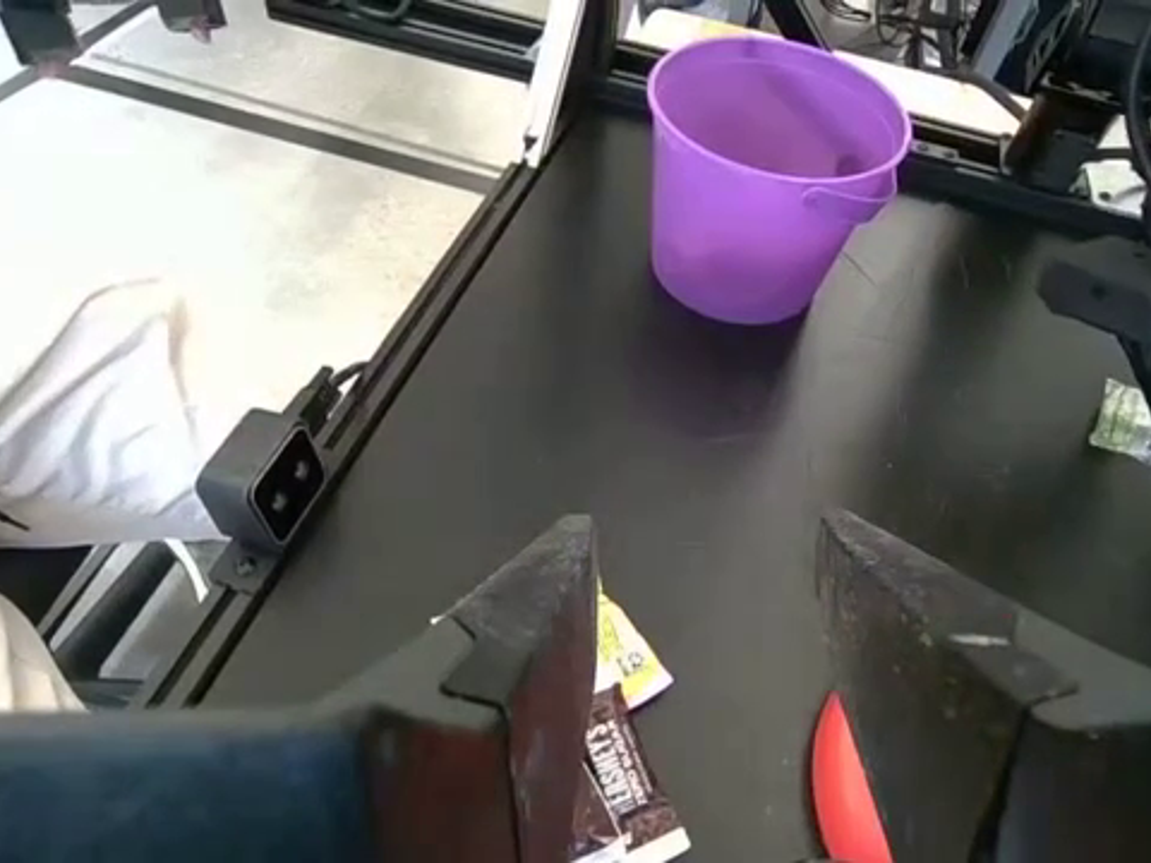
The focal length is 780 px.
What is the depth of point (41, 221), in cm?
162.2
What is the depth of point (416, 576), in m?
0.35
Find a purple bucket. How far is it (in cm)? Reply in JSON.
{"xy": [780, 128], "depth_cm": 49.9}
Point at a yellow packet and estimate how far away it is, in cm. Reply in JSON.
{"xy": [631, 667], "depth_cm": 32.9}
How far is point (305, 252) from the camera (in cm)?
163.3
